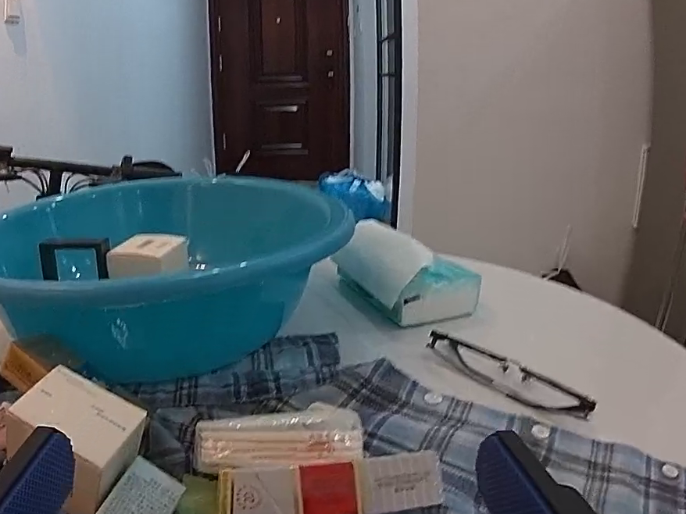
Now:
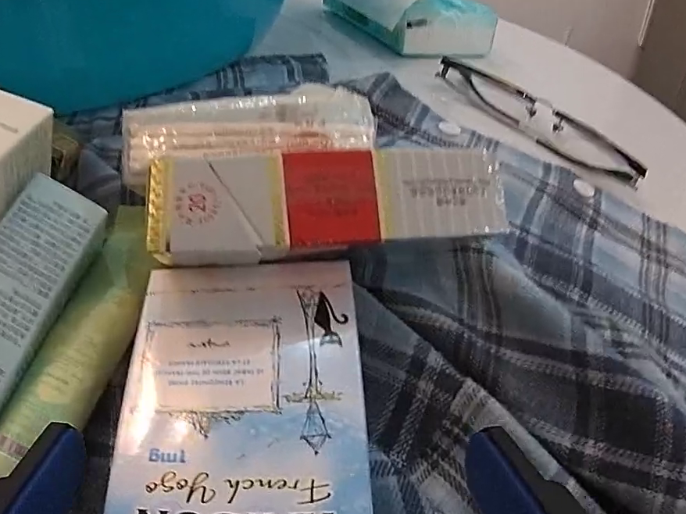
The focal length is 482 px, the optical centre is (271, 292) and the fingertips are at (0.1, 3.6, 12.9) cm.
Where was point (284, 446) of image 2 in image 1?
out of view
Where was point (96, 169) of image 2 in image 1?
[164, 440]
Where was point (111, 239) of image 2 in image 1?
[185, 502]
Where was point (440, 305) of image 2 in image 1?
out of view
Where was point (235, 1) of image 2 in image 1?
[269, 293]
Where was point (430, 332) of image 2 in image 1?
out of view
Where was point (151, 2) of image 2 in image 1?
[205, 311]
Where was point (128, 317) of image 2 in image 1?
out of view
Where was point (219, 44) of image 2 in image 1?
[255, 331]
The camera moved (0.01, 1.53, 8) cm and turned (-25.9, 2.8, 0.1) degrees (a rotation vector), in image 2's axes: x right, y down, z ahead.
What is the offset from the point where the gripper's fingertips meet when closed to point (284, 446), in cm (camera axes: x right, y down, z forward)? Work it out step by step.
Same point in image 1: out of view, so can't triangulate
Depth by eye ≈ 9.5 cm
Right of the camera = (x − centre x) × depth ÷ focal length = (284 − 271) × 9.5 ÷ 482 = 0.3 cm
Down from the camera = (y − centre y) × depth ÷ focal length = (446 − 292) × 9.5 ÷ 482 = 3.0 cm
From the fingertips = (right, down, depth) − fingertips = (0.3, 3.0, 9.5) − (0.1, 3.6, 12.9) = (0.2, -0.6, -3.4) cm
Between the fingers? maybe
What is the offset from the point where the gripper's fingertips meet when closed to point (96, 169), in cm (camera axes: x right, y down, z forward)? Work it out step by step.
Same point in image 1: (164, 440)
Lens distortion: too large to triangulate
Depth by eye ≈ 19.3 cm
Right of the camera ≈ -7.5 cm
Down from the camera ≈ -5.3 cm
From the fingertips = (right, down, depth) − fingertips = (-7.5, -5.3, 19.3) − (0.1, 3.6, 12.9) = (-7.6, -8.9, 6.4) cm
Between the fingers? no
